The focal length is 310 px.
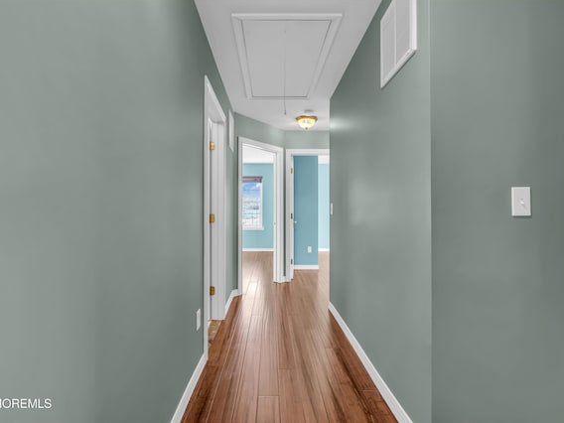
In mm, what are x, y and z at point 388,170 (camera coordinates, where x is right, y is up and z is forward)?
(667, 259, 1964)

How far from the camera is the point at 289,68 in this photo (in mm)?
3003

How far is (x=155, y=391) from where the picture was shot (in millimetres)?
1345

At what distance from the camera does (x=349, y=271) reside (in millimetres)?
2897

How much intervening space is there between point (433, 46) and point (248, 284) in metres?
4.15

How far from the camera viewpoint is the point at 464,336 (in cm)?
144

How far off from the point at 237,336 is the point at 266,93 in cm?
267

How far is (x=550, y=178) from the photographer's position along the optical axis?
1492 millimetres

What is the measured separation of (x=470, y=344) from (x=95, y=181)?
1.66 meters

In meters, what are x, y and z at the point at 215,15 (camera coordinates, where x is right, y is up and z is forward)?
(-0.47, 1.38, 2.15)

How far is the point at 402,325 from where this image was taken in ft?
5.70

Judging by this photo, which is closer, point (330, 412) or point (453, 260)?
point (453, 260)

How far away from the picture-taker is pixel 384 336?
1999 millimetres

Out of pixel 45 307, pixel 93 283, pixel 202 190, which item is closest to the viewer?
pixel 45 307

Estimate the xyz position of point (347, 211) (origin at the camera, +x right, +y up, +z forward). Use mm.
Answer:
(628, 4, 3024)

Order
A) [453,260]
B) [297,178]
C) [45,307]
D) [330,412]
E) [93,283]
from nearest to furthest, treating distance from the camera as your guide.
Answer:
[45,307] < [93,283] < [453,260] < [330,412] < [297,178]

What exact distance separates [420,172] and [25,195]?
1532 mm

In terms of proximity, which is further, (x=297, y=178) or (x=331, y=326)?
(x=297, y=178)

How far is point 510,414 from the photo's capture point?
147 cm

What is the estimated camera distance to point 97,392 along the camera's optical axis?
878 mm

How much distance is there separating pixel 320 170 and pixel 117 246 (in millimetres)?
7924

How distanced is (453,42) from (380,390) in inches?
79.4

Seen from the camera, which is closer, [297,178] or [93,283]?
[93,283]
